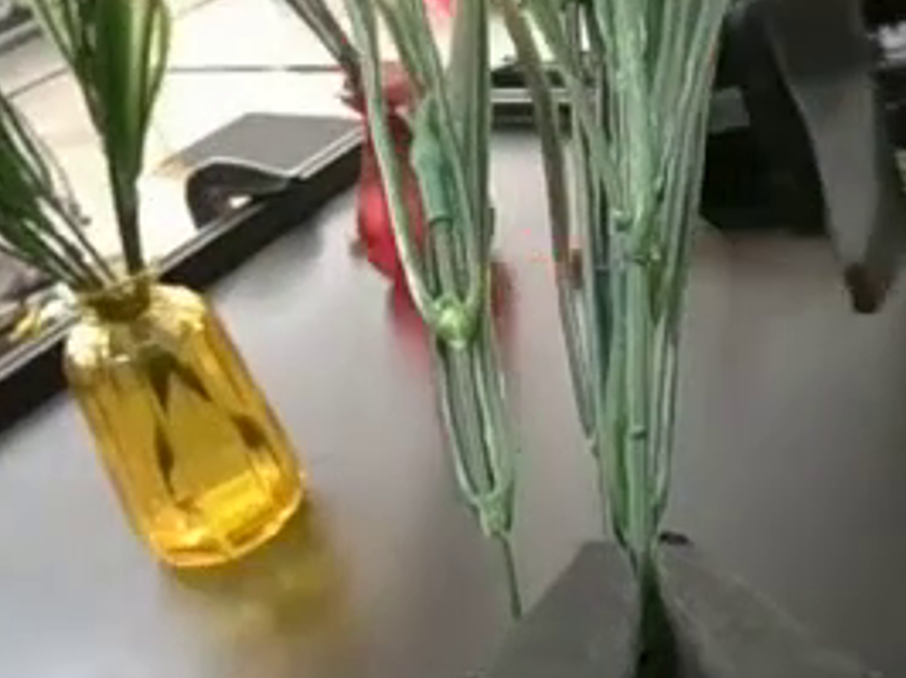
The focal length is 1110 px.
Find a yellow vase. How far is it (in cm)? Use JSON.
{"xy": [178, 417], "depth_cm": 38.3}
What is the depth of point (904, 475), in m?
0.36
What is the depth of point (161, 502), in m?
0.39
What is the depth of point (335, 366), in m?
0.51
